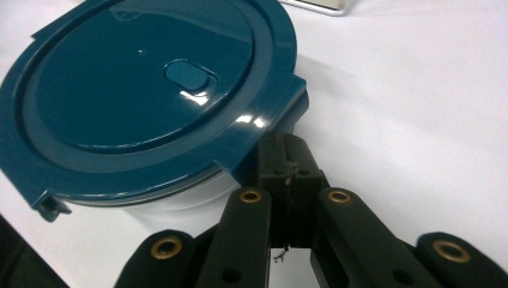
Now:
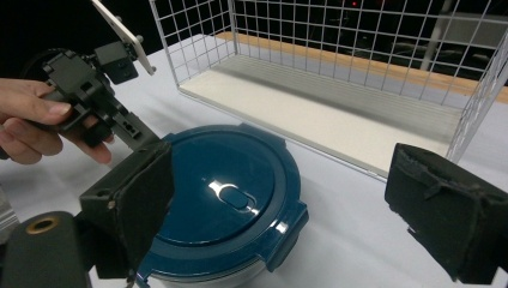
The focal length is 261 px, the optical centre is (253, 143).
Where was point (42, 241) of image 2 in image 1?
on the gripper
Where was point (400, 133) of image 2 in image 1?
out of view
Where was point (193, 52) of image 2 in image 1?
out of view
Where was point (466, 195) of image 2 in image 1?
on the gripper
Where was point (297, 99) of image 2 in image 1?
out of view
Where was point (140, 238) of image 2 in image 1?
on the gripper
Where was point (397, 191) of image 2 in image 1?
on the gripper
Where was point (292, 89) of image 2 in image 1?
out of view
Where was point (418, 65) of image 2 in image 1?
out of view
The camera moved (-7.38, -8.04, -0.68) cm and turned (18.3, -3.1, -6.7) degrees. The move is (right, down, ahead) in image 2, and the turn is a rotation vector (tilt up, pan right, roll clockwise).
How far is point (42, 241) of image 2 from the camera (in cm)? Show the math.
Match in image 1: it moves with the camera, so can't triangulate
Estimated depth ~ 5.4 cm
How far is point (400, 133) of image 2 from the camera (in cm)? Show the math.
Match in image 1: out of view, so can't triangulate
Estimated depth ~ 30.8 cm
